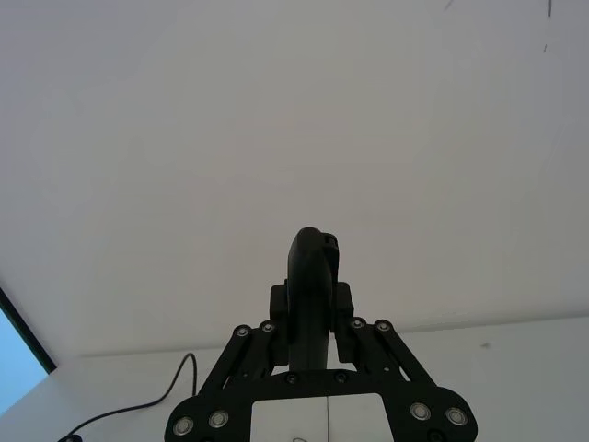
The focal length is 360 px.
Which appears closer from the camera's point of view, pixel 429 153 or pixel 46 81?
pixel 429 153

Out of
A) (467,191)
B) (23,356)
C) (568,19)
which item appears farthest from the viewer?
(23,356)

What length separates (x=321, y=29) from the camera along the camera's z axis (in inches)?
14.80

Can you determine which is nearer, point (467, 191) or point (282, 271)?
point (467, 191)

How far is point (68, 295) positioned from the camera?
2.141ft

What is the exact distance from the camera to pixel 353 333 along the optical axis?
0.14 m

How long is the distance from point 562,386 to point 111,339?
0.69m

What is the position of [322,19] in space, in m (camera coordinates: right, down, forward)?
(0.027, -0.209, 0.372)

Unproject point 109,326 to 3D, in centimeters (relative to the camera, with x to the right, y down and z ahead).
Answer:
(-34.5, 19.5, 66.5)

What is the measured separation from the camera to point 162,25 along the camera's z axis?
41.3 cm

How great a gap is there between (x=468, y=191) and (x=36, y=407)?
0.72 metres

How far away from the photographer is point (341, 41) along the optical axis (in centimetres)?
37.7

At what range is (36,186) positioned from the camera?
0.56 m

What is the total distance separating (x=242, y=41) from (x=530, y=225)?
15.29 inches

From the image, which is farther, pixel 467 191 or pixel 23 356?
pixel 23 356

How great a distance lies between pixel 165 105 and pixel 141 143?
2.64 inches

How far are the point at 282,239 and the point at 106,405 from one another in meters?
0.36

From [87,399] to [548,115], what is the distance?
722mm

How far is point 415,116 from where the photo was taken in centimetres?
38.8

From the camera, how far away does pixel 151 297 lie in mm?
609

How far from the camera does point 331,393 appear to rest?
0.339ft

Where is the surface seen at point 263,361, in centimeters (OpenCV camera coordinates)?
(-1.2, 5.2, 13.4)

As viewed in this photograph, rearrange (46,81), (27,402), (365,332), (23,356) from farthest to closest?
(23,356)
(27,402)
(46,81)
(365,332)
